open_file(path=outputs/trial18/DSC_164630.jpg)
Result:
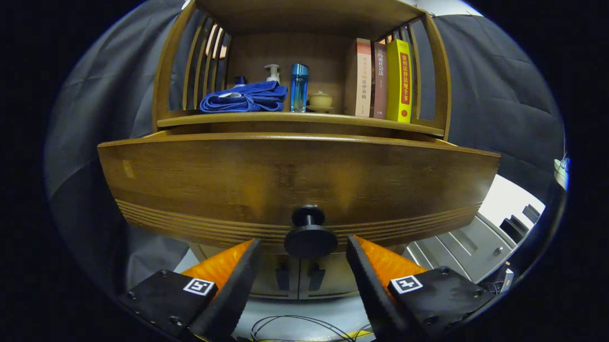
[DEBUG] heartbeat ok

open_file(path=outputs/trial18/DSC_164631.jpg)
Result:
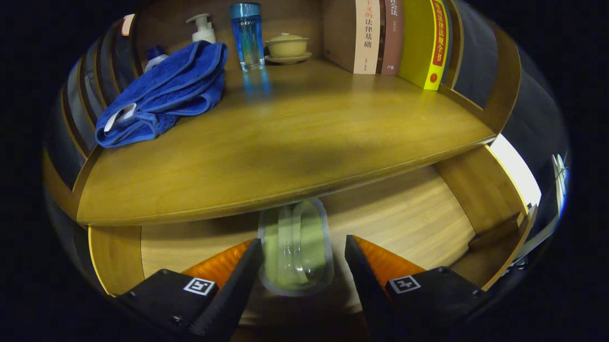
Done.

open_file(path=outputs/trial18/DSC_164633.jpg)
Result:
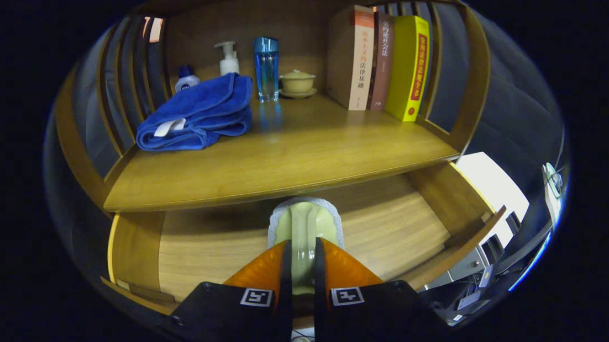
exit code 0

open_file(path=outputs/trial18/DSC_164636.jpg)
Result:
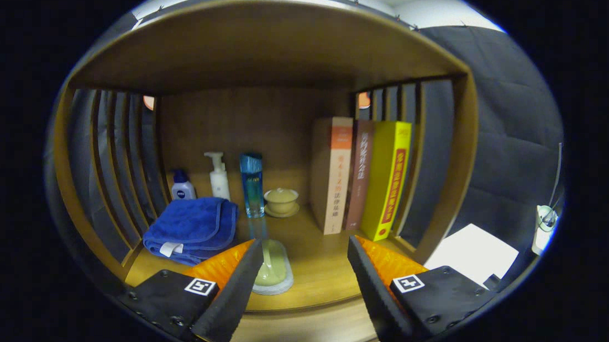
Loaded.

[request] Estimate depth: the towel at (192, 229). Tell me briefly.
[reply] Somewhere near 259 mm.
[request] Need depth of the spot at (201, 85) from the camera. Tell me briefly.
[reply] 326 mm from the camera.
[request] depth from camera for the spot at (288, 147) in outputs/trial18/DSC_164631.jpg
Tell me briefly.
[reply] Approximately 117 mm.
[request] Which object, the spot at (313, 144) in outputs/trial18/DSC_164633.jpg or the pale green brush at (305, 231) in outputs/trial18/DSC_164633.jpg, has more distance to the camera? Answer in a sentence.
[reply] The farther one is the spot at (313, 144) in outputs/trial18/DSC_164633.jpg.
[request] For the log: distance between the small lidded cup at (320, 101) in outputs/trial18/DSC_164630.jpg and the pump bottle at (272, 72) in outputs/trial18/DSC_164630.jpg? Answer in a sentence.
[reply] My estimate is 197 mm.
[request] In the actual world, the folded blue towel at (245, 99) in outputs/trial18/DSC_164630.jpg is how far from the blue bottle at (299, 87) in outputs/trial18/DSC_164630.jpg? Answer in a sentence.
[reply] I get 236 mm.
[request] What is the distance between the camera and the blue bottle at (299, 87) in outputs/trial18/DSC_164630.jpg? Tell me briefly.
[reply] Close to 502 mm.
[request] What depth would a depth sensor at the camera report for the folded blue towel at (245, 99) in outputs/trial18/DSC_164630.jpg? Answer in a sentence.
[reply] It's roughly 335 mm from the lens.
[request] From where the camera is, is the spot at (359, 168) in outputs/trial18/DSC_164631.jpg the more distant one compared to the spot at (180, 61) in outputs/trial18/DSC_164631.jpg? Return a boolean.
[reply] False
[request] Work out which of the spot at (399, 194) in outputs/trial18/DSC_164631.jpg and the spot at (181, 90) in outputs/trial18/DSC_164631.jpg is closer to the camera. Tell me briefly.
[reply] Closer: the spot at (181, 90) in outputs/trial18/DSC_164631.jpg
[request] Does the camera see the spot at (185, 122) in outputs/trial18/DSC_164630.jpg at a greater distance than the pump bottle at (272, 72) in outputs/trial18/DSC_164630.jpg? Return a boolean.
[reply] False
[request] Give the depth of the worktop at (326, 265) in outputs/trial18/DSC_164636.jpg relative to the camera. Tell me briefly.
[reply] Roughly 273 mm from the viewpoint.
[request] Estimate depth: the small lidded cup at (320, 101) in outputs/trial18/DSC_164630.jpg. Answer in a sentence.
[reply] That's 499 mm.
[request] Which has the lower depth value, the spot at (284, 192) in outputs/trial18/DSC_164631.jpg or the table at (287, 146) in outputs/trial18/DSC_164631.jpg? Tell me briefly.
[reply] Looks like the spot at (284, 192) in outputs/trial18/DSC_164631.jpg.
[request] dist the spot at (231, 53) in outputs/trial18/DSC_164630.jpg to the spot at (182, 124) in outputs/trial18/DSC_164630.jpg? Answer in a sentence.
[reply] They're about 459 mm apart.
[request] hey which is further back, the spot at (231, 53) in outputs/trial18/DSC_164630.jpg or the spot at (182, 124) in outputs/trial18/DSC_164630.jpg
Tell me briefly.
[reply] Farther: the spot at (231, 53) in outputs/trial18/DSC_164630.jpg
